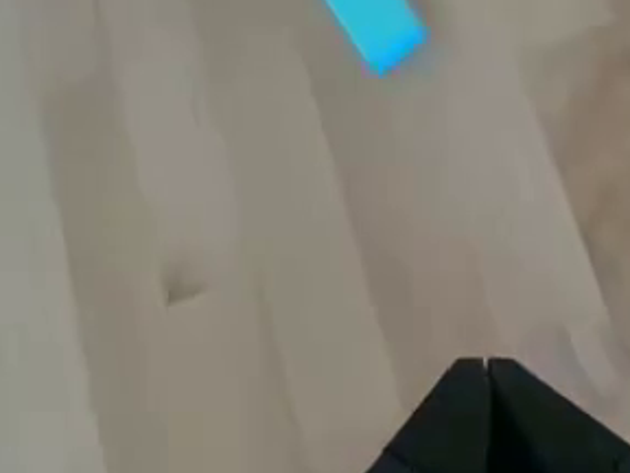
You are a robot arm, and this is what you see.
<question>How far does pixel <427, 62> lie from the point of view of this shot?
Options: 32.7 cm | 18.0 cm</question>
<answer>32.7 cm</answer>
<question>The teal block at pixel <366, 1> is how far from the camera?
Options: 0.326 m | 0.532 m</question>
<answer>0.326 m</answer>
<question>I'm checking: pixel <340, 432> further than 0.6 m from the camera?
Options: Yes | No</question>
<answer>No</answer>
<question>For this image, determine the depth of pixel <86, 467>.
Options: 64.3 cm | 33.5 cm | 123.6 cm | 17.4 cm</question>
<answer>33.5 cm</answer>
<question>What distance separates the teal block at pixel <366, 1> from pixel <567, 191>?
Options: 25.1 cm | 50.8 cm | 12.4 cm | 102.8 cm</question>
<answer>12.4 cm</answer>
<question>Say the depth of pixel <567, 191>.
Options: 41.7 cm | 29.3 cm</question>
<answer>29.3 cm</answer>
